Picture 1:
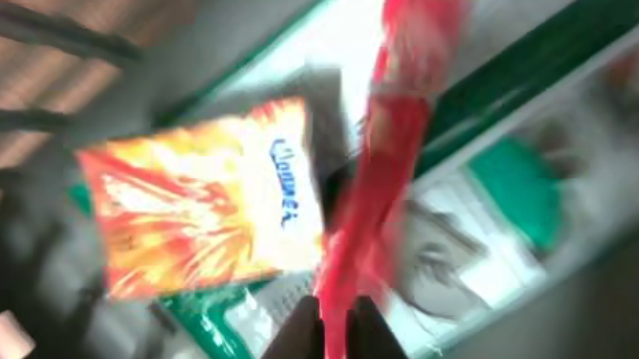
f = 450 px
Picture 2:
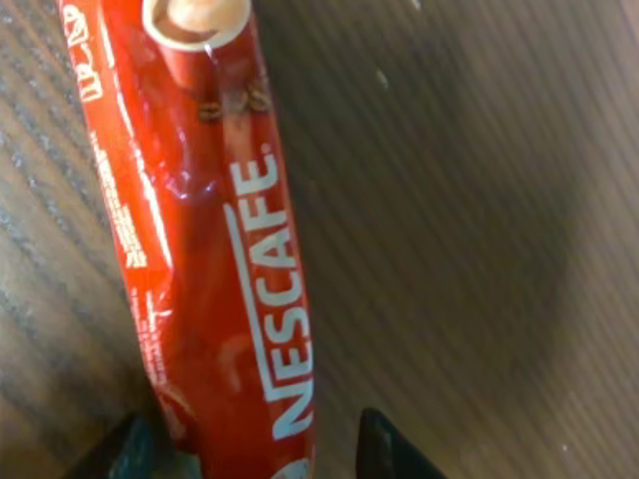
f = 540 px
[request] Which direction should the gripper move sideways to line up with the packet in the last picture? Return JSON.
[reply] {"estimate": "left"}
